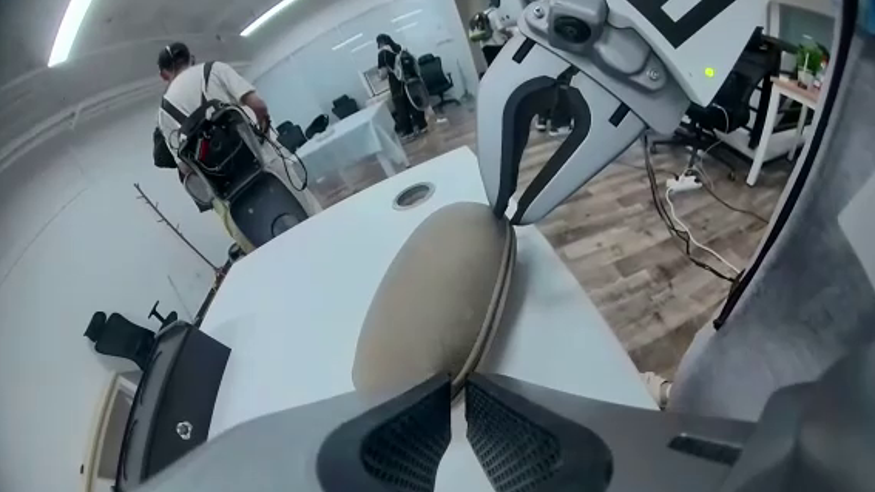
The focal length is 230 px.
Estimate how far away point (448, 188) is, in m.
0.314
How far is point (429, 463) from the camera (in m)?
0.080
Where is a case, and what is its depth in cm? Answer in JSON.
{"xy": [431, 299], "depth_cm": 12.0}
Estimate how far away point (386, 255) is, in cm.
25.9
